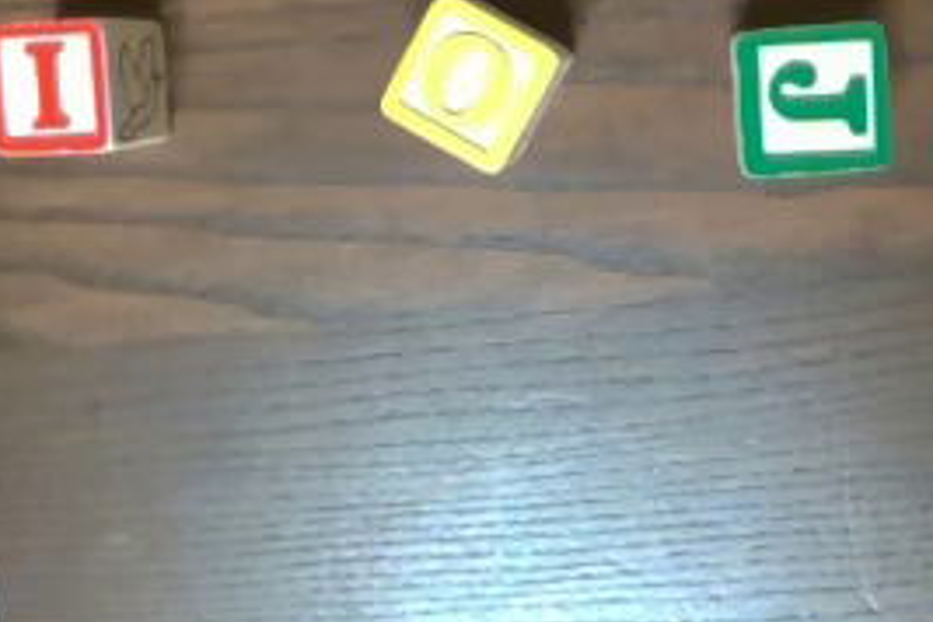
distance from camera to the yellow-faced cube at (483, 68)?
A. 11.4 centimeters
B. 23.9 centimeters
B
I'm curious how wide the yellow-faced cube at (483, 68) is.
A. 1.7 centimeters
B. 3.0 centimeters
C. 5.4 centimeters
B
